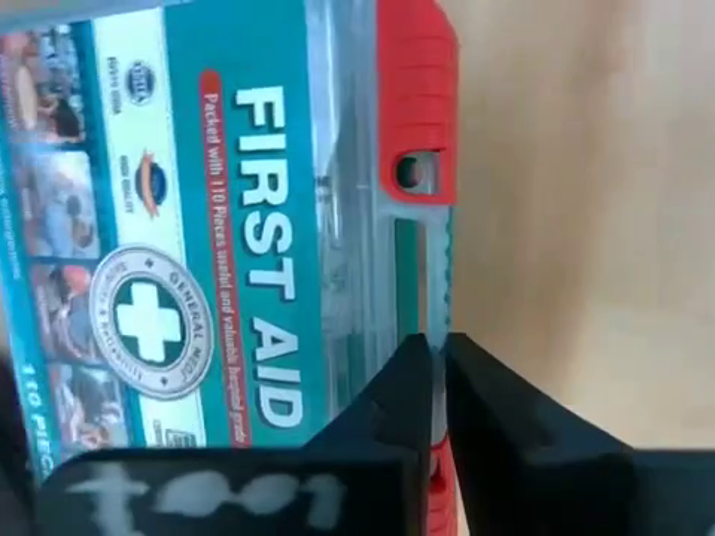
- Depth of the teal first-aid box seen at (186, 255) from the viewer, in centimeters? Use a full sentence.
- The teal first-aid box seen at (186, 255) appears at a camera distance of 11 centimeters.
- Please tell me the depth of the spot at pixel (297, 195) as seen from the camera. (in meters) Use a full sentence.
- The spot at pixel (297, 195) lies at roughly 0.10 meters from the camera.
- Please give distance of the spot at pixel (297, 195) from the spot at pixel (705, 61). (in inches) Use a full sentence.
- The spot at pixel (297, 195) and the spot at pixel (705, 61) sit about 4 inches from each other.
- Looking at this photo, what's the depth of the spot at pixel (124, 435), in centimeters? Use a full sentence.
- From the viewpoint of this photo, the spot at pixel (124, 435) is 13 centimeters away.
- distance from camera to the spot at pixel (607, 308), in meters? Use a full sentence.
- Looking through the camera, the spot at pixel (607, 308) is about 0.14 meters away.
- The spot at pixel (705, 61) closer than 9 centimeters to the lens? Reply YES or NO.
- NO.
